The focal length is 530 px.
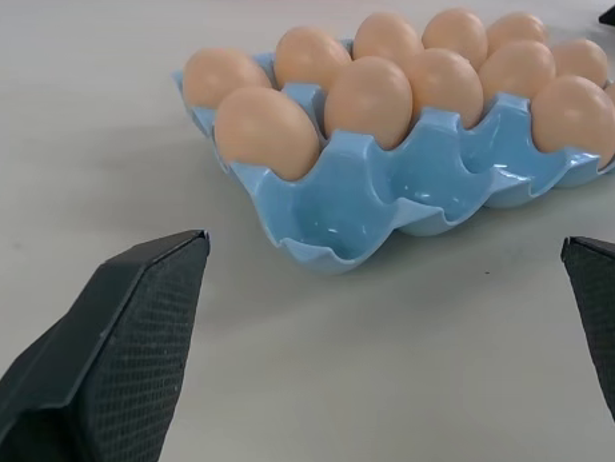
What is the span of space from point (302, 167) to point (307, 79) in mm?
61

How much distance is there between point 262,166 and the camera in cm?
20.1

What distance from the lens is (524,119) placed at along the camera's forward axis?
0.24 metres

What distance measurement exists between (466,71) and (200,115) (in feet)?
0.40

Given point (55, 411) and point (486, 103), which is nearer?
point (55, 411)

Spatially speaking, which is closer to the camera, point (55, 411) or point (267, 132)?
point (55, 411)

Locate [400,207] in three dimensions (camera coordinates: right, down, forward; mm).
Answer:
(32, -8, 182)

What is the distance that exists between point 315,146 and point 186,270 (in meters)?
0.13

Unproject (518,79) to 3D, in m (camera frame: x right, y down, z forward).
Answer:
(0.102, -0.073, 0.245)

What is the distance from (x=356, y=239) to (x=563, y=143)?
110 mm

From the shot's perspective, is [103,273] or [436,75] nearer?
[103,273]

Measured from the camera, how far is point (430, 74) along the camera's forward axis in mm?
232

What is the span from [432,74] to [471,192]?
6.0 cm

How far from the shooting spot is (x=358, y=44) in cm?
27.3

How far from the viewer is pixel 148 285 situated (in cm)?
7.5

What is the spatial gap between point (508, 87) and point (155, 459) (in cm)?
23.0

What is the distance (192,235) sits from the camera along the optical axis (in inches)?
3.84

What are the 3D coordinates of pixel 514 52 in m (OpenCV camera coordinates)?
(0.102, -0.088, 0.251)

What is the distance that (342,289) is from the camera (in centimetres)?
20.3

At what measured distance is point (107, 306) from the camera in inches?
2.73

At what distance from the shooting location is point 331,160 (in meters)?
0.20
